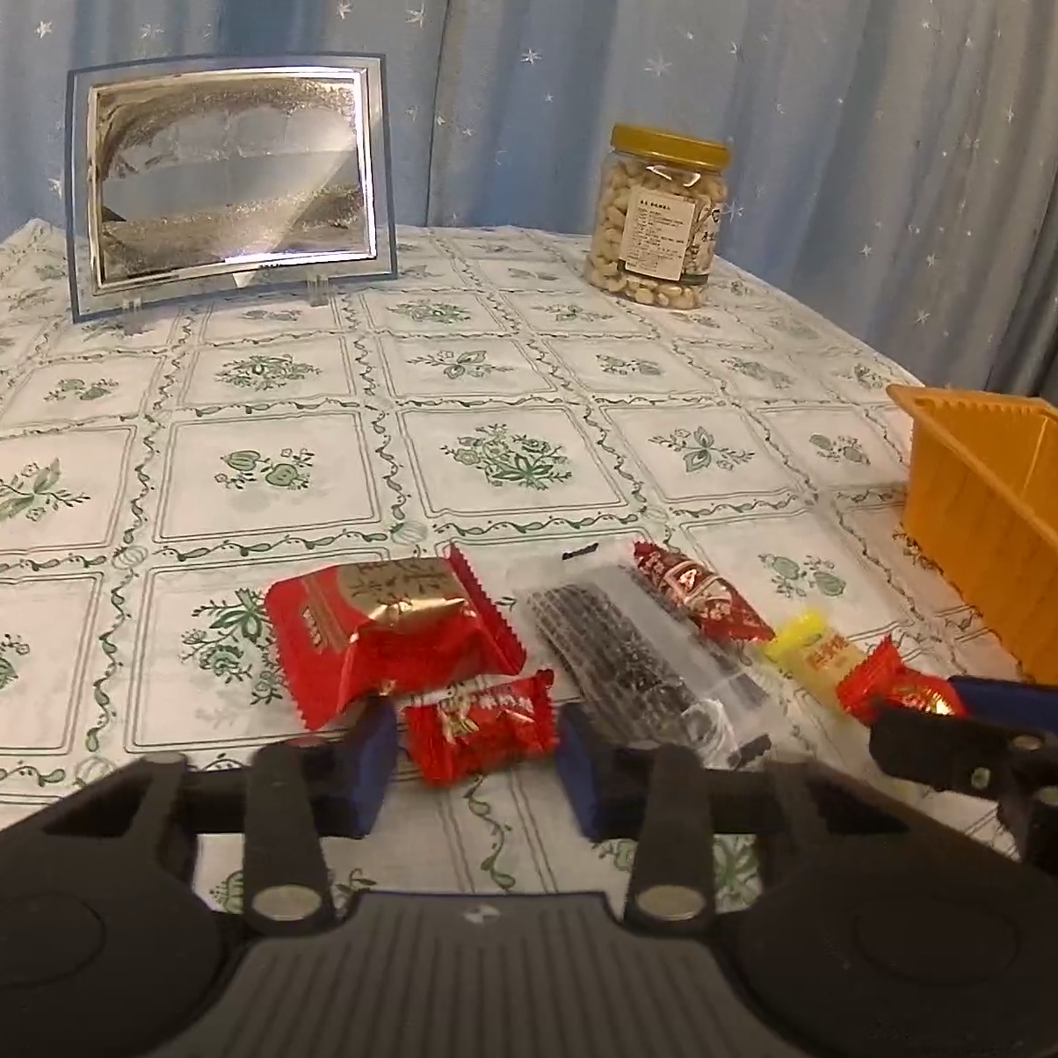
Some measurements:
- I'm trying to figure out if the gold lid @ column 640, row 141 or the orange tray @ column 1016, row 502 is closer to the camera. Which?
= orange tray
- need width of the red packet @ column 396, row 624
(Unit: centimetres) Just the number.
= 3.7
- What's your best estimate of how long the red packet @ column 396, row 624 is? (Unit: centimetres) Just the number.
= 6.1
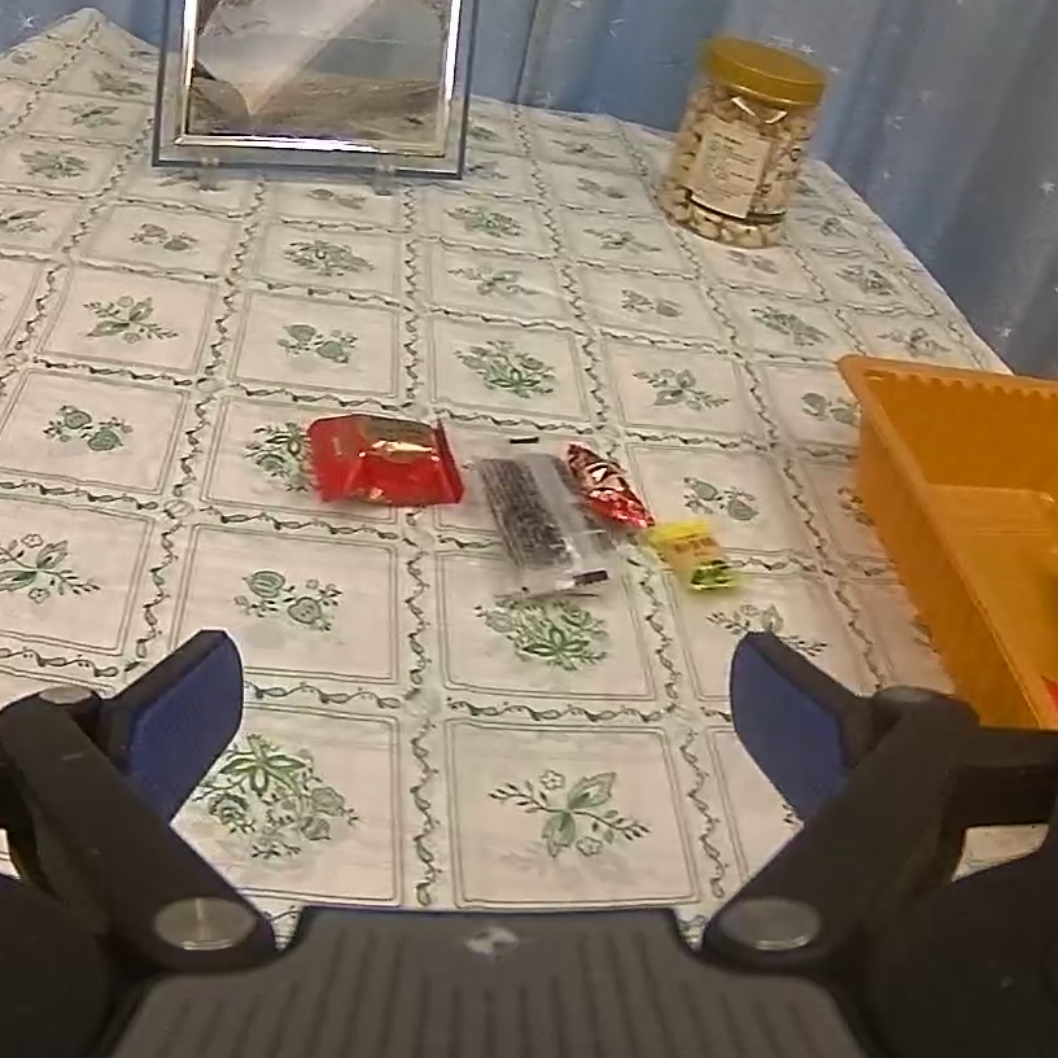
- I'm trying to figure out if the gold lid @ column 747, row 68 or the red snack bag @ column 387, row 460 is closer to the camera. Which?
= red snack bag
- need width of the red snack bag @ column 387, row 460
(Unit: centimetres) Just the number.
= 3.8
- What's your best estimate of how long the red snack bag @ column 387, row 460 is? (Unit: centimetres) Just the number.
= 6.3
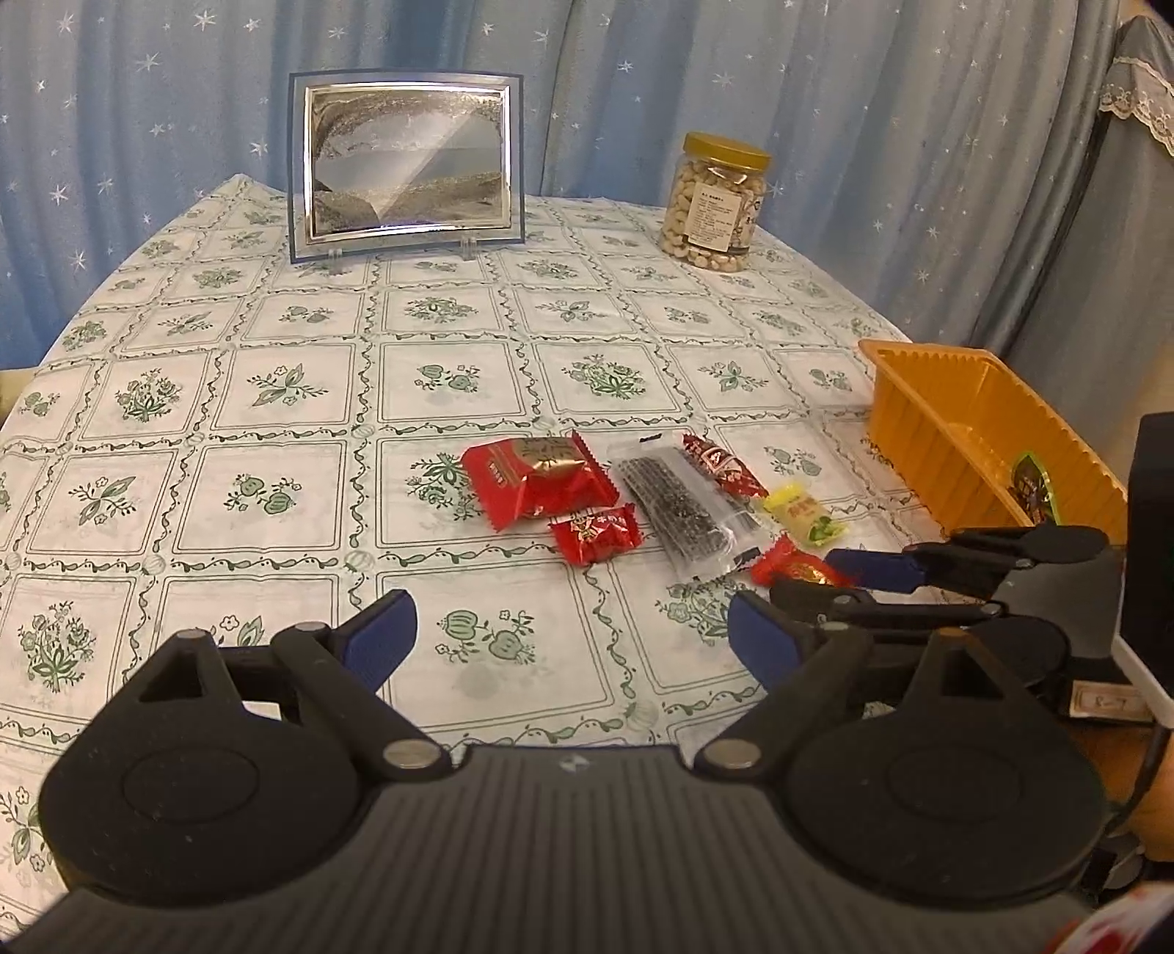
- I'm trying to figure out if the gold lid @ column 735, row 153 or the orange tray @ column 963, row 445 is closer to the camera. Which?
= orange tray
